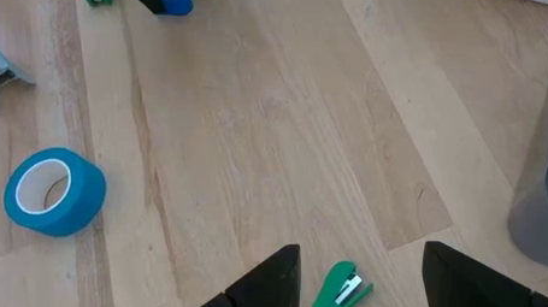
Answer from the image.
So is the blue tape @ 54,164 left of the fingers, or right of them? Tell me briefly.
Left, as far as I can tell.

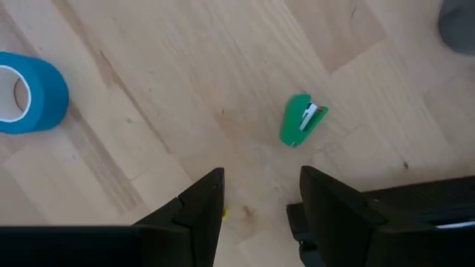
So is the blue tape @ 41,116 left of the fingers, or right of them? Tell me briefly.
Left, as far as I can tell.

